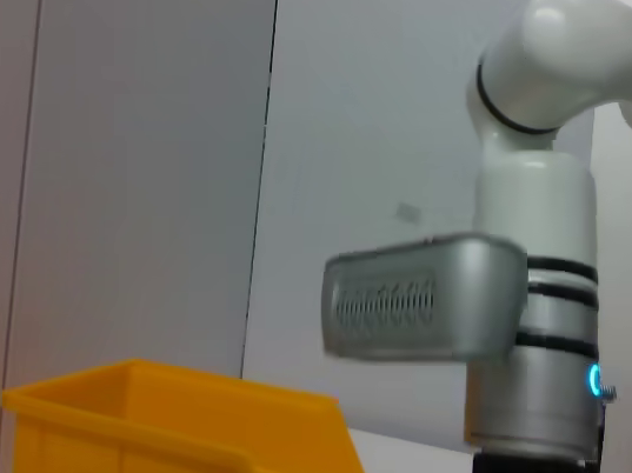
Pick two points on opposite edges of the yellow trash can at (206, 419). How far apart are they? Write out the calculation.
Actual size ≈ 22.0 cm
Edges: (17, 419), (343, 419)
Size in the image = 343 − 17 = 326 px
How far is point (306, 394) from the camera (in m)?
0.54
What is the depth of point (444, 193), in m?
0.87
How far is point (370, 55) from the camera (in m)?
0.90
